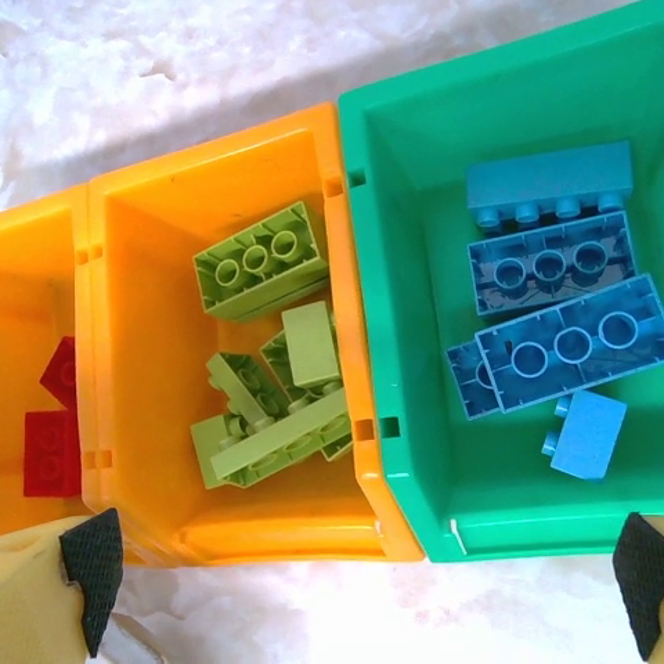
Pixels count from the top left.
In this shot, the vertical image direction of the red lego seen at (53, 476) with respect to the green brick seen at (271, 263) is down.
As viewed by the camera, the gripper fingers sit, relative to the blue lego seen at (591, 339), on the left.
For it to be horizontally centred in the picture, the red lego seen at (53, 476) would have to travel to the right.
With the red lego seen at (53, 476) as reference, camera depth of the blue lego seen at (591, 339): closer.
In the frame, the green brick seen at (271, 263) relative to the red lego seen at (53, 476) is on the right.
